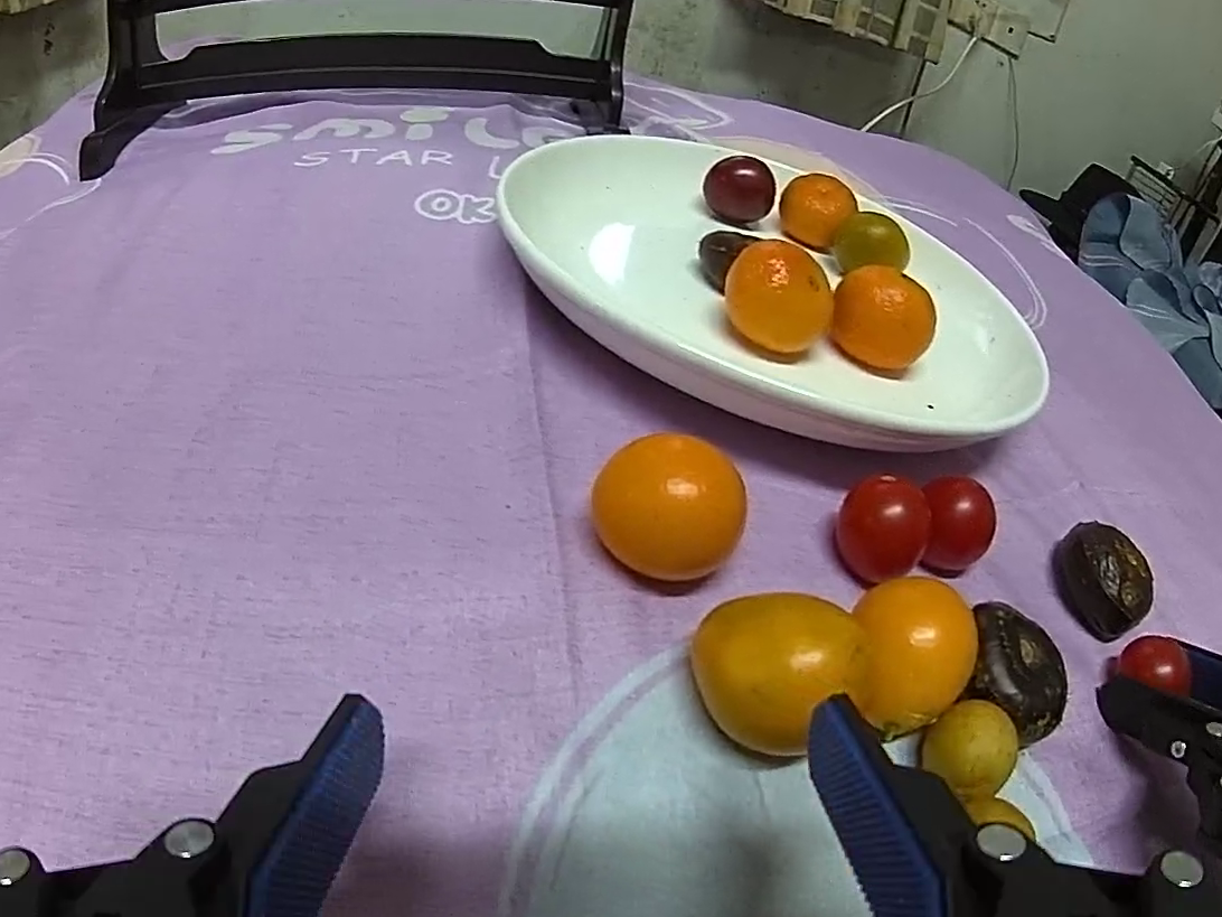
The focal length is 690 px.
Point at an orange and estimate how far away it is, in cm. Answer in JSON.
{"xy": [670, 504], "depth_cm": 16.0}
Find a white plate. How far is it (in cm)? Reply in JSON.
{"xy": [608, 221], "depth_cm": 30.7}
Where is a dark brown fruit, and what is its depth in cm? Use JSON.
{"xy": [1106, 574], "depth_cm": 19.0}
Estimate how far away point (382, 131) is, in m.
0.353
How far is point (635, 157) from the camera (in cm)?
33.4
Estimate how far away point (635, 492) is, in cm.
16.2
